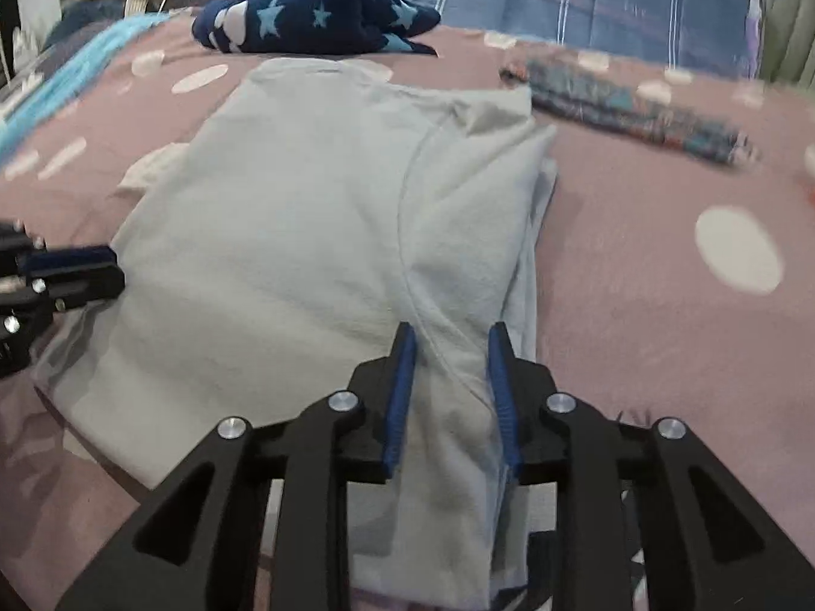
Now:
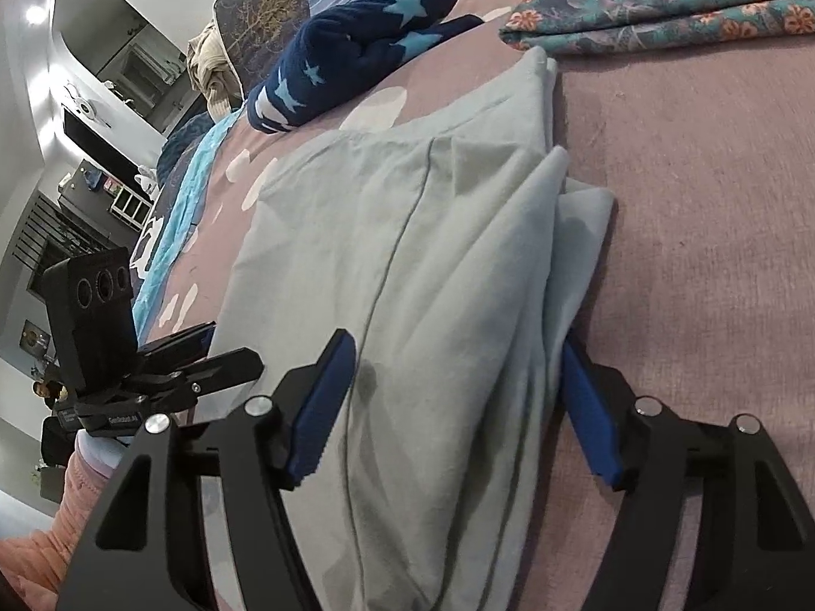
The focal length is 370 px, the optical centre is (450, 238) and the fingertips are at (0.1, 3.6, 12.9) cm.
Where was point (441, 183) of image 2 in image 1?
[455, 126]
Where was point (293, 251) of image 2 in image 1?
[289, 127]
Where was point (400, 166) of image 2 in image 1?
[419, 105]
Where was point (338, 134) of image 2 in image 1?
[342, 67]
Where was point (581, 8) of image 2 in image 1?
[553, 81]
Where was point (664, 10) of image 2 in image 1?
[601, 105]
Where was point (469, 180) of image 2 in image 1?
[486, 127]
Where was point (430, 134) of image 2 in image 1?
[443, 97]
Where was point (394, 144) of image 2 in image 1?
[405, 93]
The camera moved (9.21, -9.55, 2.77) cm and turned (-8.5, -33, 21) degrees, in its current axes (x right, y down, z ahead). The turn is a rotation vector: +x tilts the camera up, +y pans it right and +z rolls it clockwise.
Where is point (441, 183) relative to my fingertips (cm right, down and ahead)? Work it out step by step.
Match in image 1: (455, 126)
Lens distortion: small
With the camera's turn undone = (455, 126) rotated by (8.5, 33, -21) degrees = (632, 0)
Shift in x = 632 − 441 = 191 px
Pixels from centre = 632 − 450 = 182 px
Depth = (focal length × move right − pixels from centre × move ahead) ÷ shift = (370 × 9.21 − 182 × 2.77) ÷ 191 = (3407.7 − 504.14) ÷ 191 = 2903.56 ÷ 191 = 15.2 cm
Right of the camera = (x − centre x) × depth ÷ focal length = (441 − 450) × 15.2 ÷ 370 = -0.4 cm
Down from the camera = (y − centre y) × depth ÷ focal length = (183 − 238) × 15.2 ÷ 370 = -2.3 cm
Offset = (right, down, depth) − fingertips = (-0.4, -2.3, 15.2) − (0.1, 3.6, 12.9) = (-0.5, -5.9, 2.3) cm
Between the fingers? no
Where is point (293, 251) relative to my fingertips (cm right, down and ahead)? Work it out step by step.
Match in image 1: (289, 127)
Lens distortion: large, but it mostly cancels out here
With the camera's turn undone = (289, 127) rotated by (8.5, 33, -21) degrees = (468, 103)
Shift in x = 468 − 293 = 175 px
Pixels from centre = 468 − 450 = 18 px
Depth = (focal length × move right − pixels from centre × move ahead) ÷ shift = (370 × 9.21 − 18 × 2.77) ÷ 175 = (3407.7 − 49.86) ÷ 175 = 3357.84 ÷ 175 = 19.2 cm
Right of the camera ≈ -8.7 cm
Down from the camera ≈ 0.7 cm
Offset = (right, down, depth) − fingertips = (-8.7, 0.7, 19.2) − (0.1, 3.6, 12.9) = (-8.8, -2.9, 6.3) cm
Between the fingers? no
